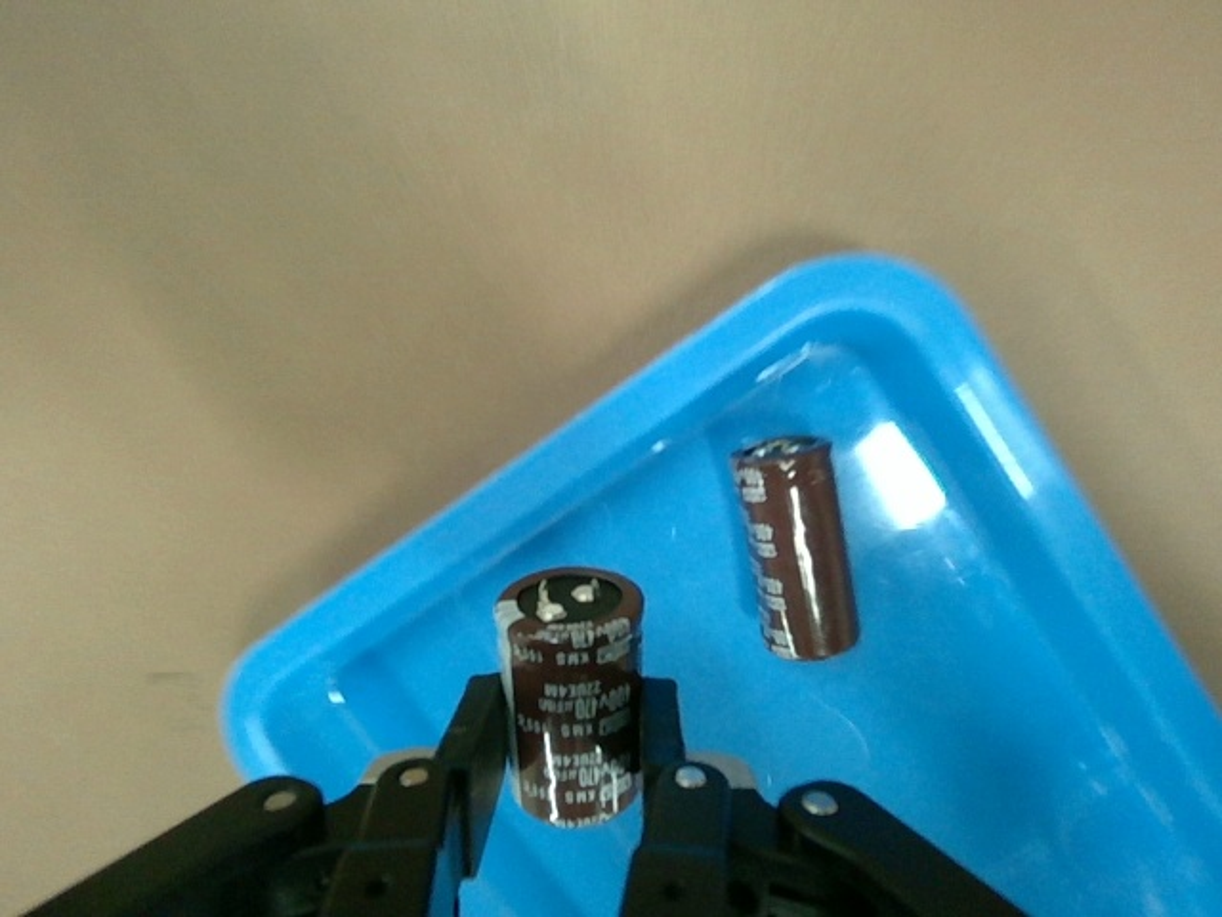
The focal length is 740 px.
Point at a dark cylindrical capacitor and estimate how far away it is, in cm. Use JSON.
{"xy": [569, 619], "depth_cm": 14.8}
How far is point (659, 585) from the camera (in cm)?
24.3
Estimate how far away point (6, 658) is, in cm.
28.2
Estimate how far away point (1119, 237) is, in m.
0.208
